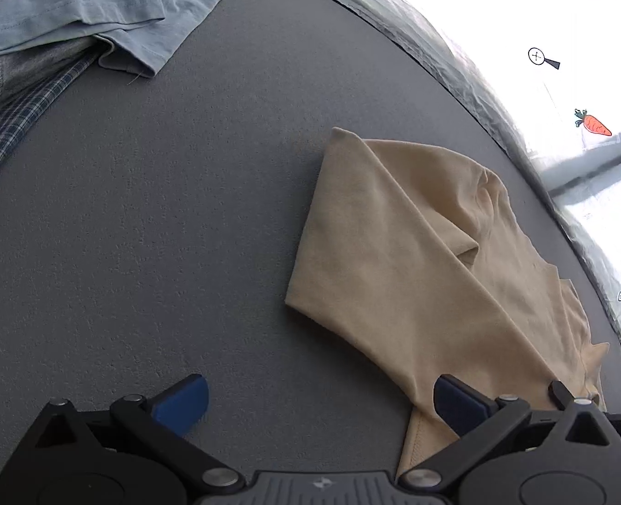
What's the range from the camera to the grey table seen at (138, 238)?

6.2 inches

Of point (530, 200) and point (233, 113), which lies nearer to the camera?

point (233, 113)

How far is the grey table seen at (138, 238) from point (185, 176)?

1.8 inches

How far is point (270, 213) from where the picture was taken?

8.0 inches

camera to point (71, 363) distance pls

4.7 inches

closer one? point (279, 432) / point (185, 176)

point (279, 432)

